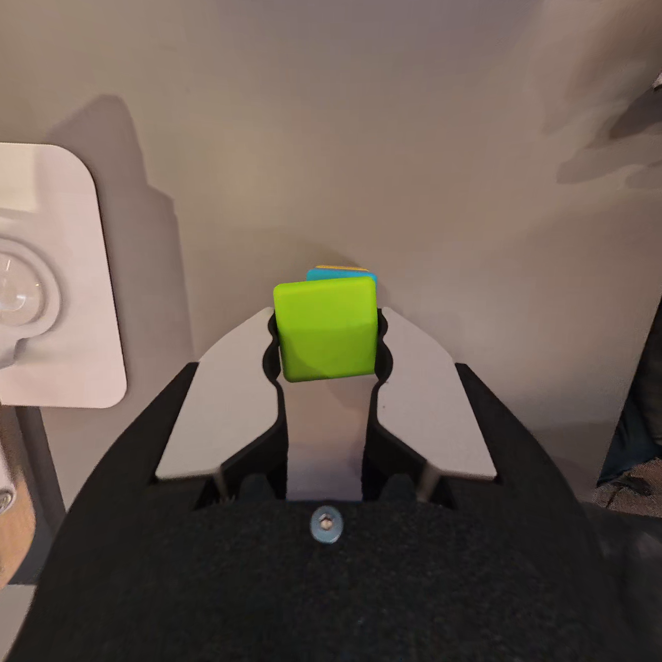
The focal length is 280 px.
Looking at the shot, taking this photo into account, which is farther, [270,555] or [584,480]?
[584,480]

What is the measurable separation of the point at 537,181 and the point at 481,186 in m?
0.044

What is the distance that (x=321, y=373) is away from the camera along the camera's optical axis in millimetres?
117

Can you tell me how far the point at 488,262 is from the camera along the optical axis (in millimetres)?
238

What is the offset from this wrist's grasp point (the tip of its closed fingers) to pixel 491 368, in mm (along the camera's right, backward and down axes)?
(153, -119, 45)

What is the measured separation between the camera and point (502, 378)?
26.5 cm

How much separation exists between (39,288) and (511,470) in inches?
13.54

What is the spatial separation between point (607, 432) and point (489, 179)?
275mm

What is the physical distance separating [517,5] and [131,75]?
0.280 m

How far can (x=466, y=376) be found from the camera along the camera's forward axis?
0.284ft

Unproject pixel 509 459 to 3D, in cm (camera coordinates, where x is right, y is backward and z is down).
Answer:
(4.1, -6.3, 2.9)

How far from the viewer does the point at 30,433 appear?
285mm

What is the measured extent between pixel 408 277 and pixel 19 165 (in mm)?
324

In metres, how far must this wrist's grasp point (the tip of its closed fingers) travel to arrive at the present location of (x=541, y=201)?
0.213

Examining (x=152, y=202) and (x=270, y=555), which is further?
(x=152, y=202)

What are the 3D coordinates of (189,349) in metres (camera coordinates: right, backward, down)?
(-0.133, -0.261, 0.017)

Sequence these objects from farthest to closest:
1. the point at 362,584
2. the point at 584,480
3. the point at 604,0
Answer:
the point at 584,480 → the point at 604,0 → the point at 362,584

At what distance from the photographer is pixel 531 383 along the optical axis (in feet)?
0.873

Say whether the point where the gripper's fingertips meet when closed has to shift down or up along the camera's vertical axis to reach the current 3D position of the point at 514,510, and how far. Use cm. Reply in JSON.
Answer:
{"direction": "down", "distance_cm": 4.5}

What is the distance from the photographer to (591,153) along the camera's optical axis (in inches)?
8.50

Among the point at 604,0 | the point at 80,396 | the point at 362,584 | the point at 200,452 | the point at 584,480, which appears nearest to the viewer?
the point at 362,584

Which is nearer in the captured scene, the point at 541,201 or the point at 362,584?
the point at 362,584

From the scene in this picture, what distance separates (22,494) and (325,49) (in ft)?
1.151

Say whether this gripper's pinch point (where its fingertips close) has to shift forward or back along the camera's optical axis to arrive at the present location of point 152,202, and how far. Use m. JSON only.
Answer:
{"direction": "forward", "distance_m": 0.085}

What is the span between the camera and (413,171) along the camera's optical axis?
0.221 m

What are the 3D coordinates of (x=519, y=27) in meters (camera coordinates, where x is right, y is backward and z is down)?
(0.133, -0.196, -0.214)

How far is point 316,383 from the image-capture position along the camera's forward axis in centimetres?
26.9
